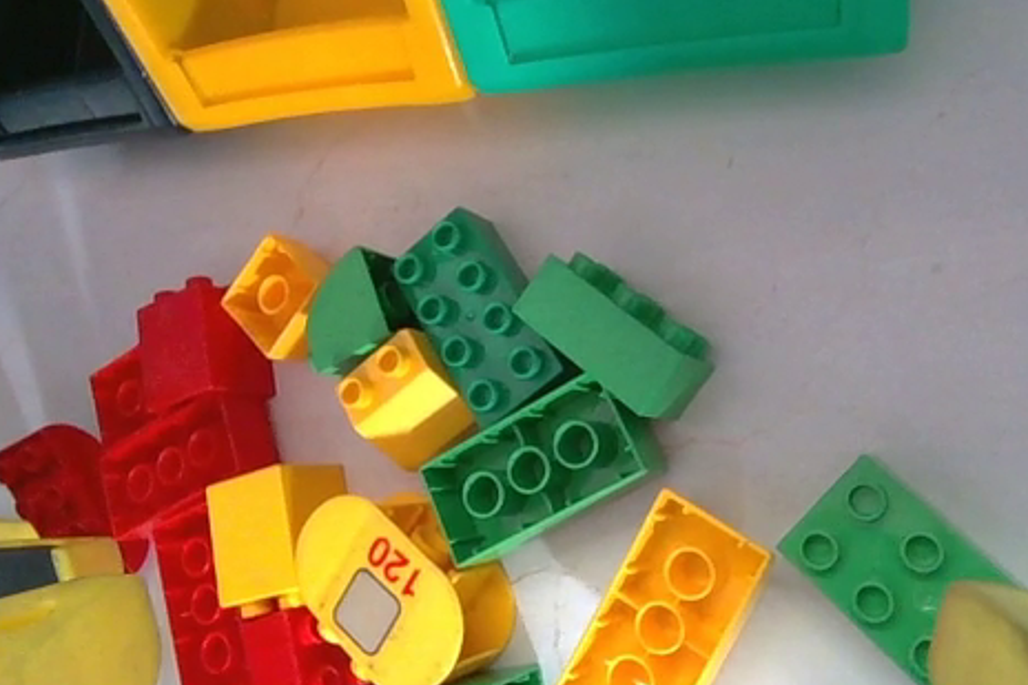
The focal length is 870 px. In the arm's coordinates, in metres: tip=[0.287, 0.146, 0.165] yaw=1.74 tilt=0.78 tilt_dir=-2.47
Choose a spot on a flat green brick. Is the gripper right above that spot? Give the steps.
Flat green brick: at (874, 555)
Spot straight below the gripper: (780, 545)
Gap right in the image ≈ 0.022 m
Gap up in the image ≈ -0.002 m
Image right, in the arm's axes = (cos(yaw), sin(yaw)) = (cos(1.74), sin(1.74)) = (-0.168, 0.986)
Image up, in the arm's axes = (-sin(yaw), cos(yaw)) = (-0.986, -0.168)
Move = gap right × image right + gap up × image up = 0.022 × (-0.168, 0.986) + (-0.002) × (-0.986, -0.168) = (-0.002, 0.022) m
Target = tip + move = (0.287, 0.146) + (-0.002, 0.022) = (0.285, 0.168) m
Distance to move = √((-0.002)² + 0.022²) = 0.022 m
Lined up (within 0.02 m)? 0.022 ≥ 0.02, so no
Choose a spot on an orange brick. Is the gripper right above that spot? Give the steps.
Orange brick: at (667, 626)
Spot straight below the gripper: (780, 545)
Gap right in the image ≈ -0.030 m
Gap up in the image ≈ -0.021 m
Image right, in the arm's axes = (cos(yaw), sin(yaw)) = (cos(1.74), sin(1.74)) = (-0.168, 0.986)
Image up, in the arm's axes = (-sin(yaw), cos(yaw)) = (-0.986, -0.168)
Move = gap right × image right + gap up × image up = -0.030 × (-0.168, 0.986) + (-0.021) × (-0.986, -0.168) = (0.026, -0.026) m
Target = tip + move = (0.287, 0.146) + (0.026, -0.026) = (0.313, 0.120) m
Distance to move = √(0.026² + (-0.026)²) = 0.037 m
Lined up (within 0.02 m)? 0.037 ≥ 0.02, so no
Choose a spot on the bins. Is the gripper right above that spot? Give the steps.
Bins: at (648, 12)
Spot straight below the gripper: (780, 545)
Gap right in the image ≈ -0.023 m
Gap up in the image ≈ 0.135 m
Image right, in the arm's axes = (cos(yaw), sin(yaw)) = (cos(1.74), sin(1.74)) = (-0.168, 0.986)
Image up, in the arm's axes = (-sin(yaw), cos(yaw)) = (-0.986, -0.168)
Move = gap right × image right + gap up × image up = -0.023 × (-0.168, 0.986) + 0.135 × (-0.986, -0.168) = (-0.129, -0.045) m
Target = tip + move = (0.287, 0.146) + (-0.129, -0.045) = (0.158, 0.101) m
Distance to move = √((-0.129)² + (-0.045)²) = 0.137 m
Lined up (within 0.02 m)? 0.137 ≥ 0.02, so no
